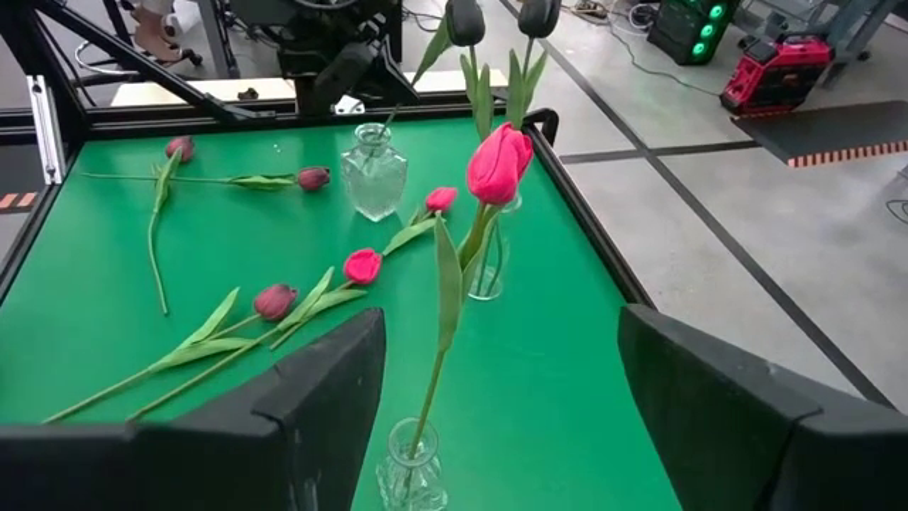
Input: If you set the small vase near (373, 162) next to the pink tulip near (500, 162) on a table, which would be smaller?
Output: pink tulip
Input: To get the green leaf near (446, 254) to the pink tulip near (500, 162), which way does it have to go in the frame: down or up?
Output: up
Input: With the green leaf near (446, 254) as the fixed target, is the small vase near (373, 162) moved down or up in the image?
Output: down
Input: Tell me whether the pink tulip near (500, 162) has to head closer to the camera or farther from the camera to reach the small vase near (373, 162).
Output: farther
Input: To be at the small vase near (373, 162), must the green leaf near (446, 254) go farther from the camera or closer to it?
Output: farther
